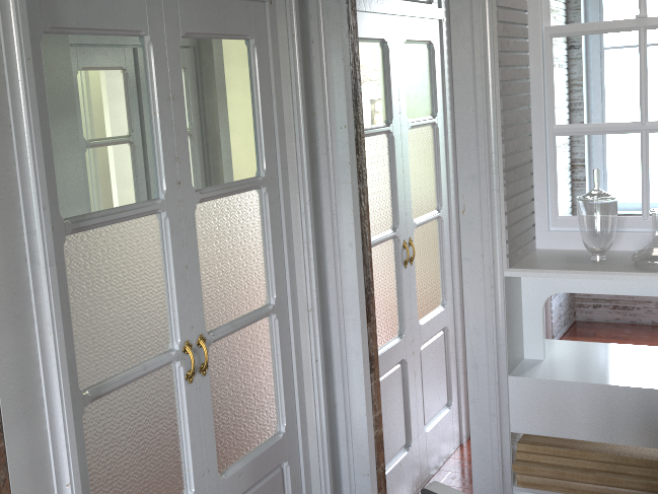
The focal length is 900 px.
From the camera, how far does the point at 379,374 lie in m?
3.63

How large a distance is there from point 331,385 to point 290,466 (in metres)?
0.31

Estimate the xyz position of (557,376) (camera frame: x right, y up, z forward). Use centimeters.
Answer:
(72, -41, 283)

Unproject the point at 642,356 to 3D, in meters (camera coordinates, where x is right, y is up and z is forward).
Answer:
(1.04, -0.36, 2.97)

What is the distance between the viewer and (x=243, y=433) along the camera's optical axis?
2.79 meters

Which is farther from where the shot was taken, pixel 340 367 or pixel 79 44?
pixel 340 367

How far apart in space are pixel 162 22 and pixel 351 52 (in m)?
0.89

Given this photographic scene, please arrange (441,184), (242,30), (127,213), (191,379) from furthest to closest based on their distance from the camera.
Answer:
(441,184), (242,30), (191,379), (127,213)

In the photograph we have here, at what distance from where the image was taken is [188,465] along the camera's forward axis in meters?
2.53

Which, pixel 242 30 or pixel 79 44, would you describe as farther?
pixel 242 30

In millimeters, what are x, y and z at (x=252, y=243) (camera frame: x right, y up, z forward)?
(-237, 10, 2806)

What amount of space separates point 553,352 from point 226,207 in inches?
48.9

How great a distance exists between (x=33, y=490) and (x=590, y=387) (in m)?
1.64

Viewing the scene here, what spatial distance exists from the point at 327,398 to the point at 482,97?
117 centimetres

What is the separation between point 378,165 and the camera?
3625mm

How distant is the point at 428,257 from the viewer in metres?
4.13

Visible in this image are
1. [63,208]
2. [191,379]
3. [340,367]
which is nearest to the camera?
[63,208]

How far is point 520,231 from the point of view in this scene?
292cm

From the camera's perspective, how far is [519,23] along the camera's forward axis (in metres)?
2.89

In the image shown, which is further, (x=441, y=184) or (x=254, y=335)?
(x=441, y=184)

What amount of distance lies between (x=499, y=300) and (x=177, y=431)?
1065mm

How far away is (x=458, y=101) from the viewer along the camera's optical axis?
2.77m

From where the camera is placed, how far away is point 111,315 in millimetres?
2242
